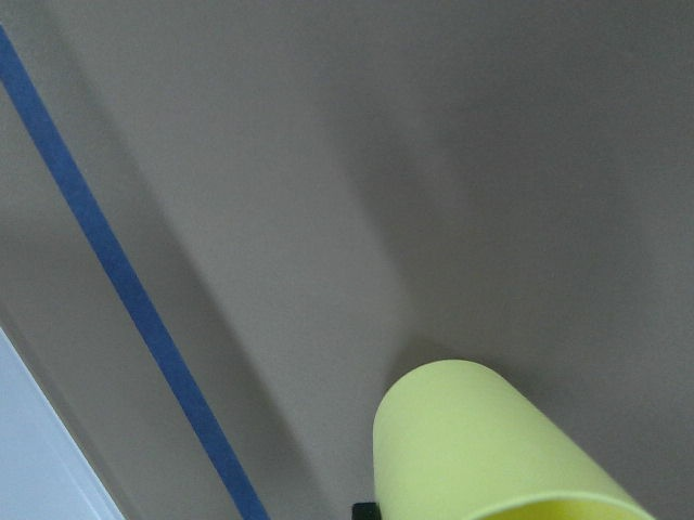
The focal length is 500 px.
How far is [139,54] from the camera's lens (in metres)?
0.182

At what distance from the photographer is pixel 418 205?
0.191 m

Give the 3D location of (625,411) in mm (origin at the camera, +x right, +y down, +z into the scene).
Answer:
(112, 60, 204)

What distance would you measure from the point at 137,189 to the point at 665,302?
20.8 centimetres

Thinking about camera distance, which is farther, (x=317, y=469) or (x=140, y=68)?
(x=317, y=469)

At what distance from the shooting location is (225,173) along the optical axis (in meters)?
0.188

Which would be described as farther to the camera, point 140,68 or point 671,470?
point 671,470

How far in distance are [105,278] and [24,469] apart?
0.087m

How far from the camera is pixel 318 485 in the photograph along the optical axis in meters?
0.206

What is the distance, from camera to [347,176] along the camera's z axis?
189mm

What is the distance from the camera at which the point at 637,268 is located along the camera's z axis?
0.196 m

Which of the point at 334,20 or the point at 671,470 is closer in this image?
the point at 334,20

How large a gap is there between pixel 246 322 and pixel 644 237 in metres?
0.157

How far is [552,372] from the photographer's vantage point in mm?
201

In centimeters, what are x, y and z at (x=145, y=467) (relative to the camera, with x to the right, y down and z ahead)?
(-8.2, 8.3, 20.4)

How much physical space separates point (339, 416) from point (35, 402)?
0.120 metres

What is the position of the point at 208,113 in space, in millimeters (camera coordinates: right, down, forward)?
(-51, -55, 185)

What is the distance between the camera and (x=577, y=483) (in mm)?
113

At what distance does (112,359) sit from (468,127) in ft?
0.536

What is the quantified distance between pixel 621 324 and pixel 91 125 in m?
0.216

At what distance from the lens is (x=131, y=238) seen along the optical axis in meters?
0.191
